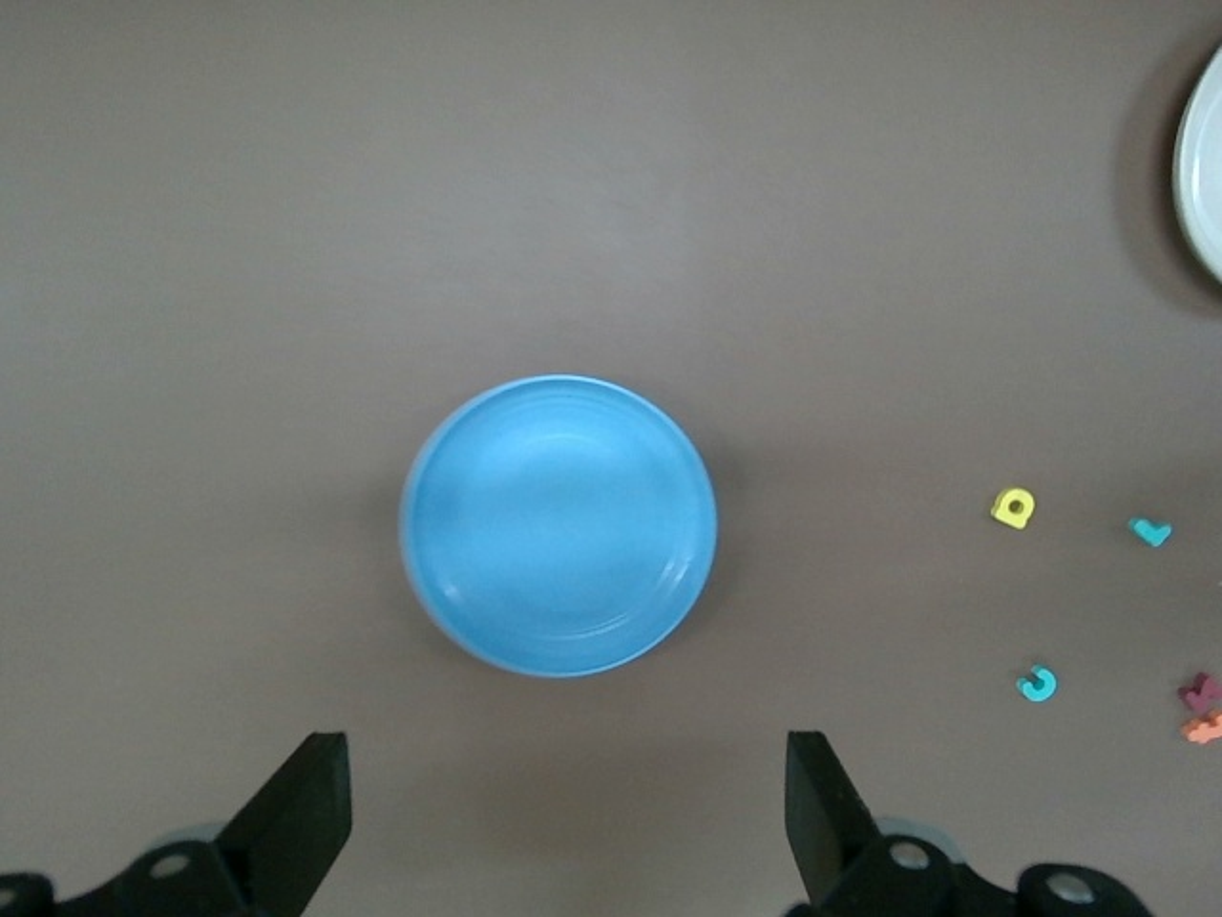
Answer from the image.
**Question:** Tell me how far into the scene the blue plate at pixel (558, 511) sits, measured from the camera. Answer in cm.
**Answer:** Roughly 48.7 cm.

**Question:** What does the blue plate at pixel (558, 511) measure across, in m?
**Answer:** 0.200 m, roughly.

